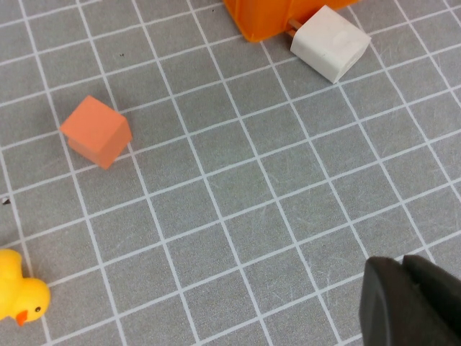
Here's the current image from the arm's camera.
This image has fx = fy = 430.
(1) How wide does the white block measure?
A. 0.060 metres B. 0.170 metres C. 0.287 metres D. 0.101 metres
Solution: A. 0.060 metres
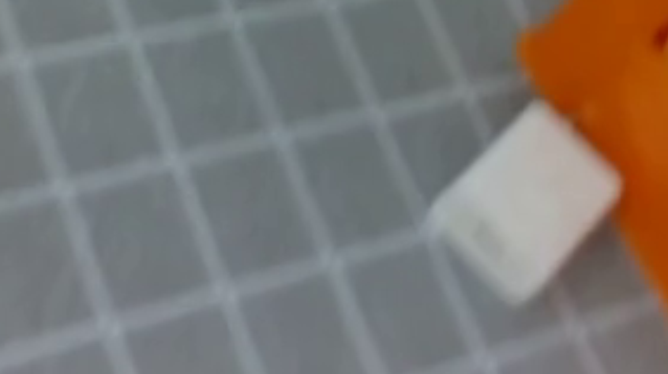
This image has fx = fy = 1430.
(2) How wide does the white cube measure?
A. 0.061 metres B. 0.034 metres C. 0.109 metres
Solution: A. 0.061 metres
